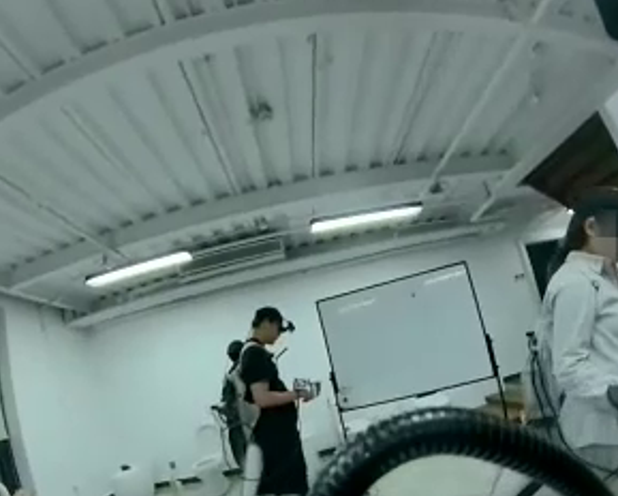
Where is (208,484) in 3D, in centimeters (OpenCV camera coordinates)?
(-108.9, 236.6, 264.2)

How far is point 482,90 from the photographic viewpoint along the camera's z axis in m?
2.186

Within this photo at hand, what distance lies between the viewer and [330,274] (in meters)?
4.002

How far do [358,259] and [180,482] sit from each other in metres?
3.582

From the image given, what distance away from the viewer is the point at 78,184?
2.101 m

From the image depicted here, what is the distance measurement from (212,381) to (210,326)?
68.5 cm

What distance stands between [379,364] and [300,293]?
1908 mm

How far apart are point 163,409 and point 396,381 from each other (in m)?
2.969

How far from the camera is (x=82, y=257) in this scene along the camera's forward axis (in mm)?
2660

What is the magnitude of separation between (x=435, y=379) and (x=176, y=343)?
10.140ft

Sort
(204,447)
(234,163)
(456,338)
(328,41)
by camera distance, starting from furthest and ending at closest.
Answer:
(204,447) → (234,163) → (456,338) → (328,41)

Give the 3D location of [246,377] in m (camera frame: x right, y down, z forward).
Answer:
(-0.359, 0.715, 1.691)

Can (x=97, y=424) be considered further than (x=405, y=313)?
Yes

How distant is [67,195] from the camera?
215.0cm

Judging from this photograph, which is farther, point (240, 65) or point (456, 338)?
point (456, 338)

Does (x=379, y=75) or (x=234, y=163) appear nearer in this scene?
(x=379, y=75)

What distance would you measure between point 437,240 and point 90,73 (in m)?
3.953

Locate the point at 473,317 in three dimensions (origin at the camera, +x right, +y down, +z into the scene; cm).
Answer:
(116.0, 44.4, 206.9)

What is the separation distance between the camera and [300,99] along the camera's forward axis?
2.048 metres

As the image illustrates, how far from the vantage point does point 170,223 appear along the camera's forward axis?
9.165 ft

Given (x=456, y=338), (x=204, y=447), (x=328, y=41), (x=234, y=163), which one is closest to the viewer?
(x=328, y=41)

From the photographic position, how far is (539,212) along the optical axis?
13.369 feet

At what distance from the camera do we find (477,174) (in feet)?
9.811
